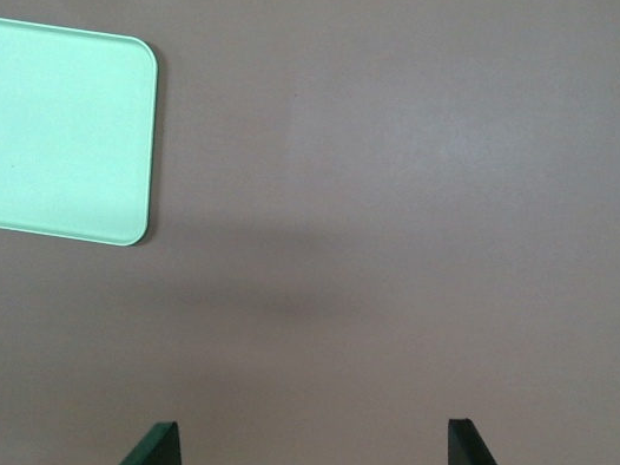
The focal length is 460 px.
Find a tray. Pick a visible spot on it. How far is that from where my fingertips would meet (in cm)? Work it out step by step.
Where the fingertips would meet: at (314, 426), depth ≈ 16.4 cm
Tray: at (60, 99), depth ≈ 58.6 cm
Ahead = object depth − fingertip depth = 58.6 − 16.4 = 42.2 cm
Right of the fingertips ≈ -35.8 cm
Down from the fingertips ≈ -26.8 cm
Total distance = √(ahead² + right² + down²) = √(42.2² + (-35.8)² + (-26.8)²) = 61.5 cm
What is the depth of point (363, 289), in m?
0.613
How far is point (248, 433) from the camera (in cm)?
65.8
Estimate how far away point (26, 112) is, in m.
0.591
